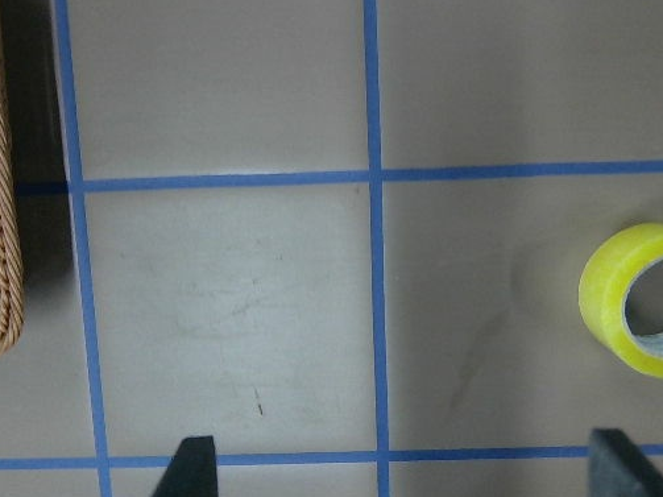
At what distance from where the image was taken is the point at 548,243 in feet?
1.586

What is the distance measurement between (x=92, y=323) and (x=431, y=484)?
0.315 meters

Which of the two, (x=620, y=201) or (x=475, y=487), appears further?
(x=475, y=487)

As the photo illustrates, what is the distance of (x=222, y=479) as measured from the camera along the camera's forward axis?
53.3 centimetres

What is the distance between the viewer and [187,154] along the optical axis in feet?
1.596

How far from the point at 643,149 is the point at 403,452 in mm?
314

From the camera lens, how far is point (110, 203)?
1.631 feet

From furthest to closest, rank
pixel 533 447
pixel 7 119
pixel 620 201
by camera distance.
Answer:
1. pixel 533 447
2. pixel 620 201
3. pixel 7 119

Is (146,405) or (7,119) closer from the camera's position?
(7,119)

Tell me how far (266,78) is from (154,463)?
338 millimetres

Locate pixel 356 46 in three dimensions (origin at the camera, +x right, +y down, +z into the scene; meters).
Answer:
(0.019, -0.156, 0.465)

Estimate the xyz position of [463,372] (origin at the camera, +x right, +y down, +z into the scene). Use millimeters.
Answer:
(109, 102, 505)

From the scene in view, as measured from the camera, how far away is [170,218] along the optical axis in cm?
49.6

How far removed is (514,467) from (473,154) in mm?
265

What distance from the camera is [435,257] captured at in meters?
0.490

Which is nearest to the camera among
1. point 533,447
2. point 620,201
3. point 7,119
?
point 7,119

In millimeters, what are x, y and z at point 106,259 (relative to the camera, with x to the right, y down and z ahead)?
(-184, 8, 505)

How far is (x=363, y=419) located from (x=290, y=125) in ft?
0.821

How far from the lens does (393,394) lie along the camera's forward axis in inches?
20.12

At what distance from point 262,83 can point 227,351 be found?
220 mm

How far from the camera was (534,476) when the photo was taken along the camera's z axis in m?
0.517

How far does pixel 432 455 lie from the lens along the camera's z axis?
1.703ft

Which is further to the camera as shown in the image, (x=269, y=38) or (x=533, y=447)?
(x=533, y=447)
